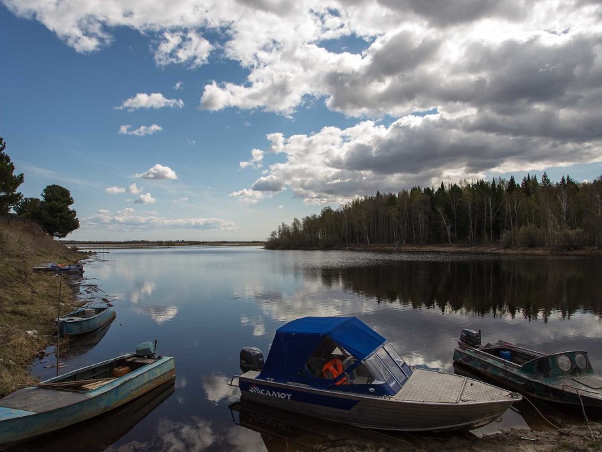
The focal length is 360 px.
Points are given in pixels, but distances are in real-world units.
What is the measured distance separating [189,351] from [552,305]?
2551 centimetres

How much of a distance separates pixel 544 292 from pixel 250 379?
30539mm

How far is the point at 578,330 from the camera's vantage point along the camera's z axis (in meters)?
20.3

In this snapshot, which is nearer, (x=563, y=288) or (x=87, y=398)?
(x=87, y=398)

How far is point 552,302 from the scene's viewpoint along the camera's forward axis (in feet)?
91.0

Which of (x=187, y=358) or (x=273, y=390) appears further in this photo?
(x=187, y=358)

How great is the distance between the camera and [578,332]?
19771 millimetres

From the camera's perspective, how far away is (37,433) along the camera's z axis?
342 inches

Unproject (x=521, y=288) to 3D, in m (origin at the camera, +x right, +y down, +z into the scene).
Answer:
(20.43, 5.80, 34.37)

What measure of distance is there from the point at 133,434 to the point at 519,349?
13.9 metres

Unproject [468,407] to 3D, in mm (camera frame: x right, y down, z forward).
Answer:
(4200, 4561, 9209)

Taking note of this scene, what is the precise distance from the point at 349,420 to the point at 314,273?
41581 millimetres

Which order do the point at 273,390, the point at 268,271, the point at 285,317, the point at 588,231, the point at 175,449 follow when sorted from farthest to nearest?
1. the point at 588,231
2. the point at 268,271
3. the point at 285,317
4. the point at 273,390
5. the point at 175,449

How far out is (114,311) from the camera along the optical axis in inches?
1001

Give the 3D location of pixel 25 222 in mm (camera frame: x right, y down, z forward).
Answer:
(-48168, -549, 59853)

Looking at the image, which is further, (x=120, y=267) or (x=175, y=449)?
(x=120, y=267)

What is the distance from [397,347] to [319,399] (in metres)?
8.32

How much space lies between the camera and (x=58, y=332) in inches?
596

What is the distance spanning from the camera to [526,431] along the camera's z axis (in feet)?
32.3

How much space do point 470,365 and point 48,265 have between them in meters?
44.5

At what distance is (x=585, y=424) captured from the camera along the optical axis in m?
10.3

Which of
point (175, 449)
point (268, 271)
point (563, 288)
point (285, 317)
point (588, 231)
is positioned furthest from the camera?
point (588, 231)

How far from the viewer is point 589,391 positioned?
35.5ft
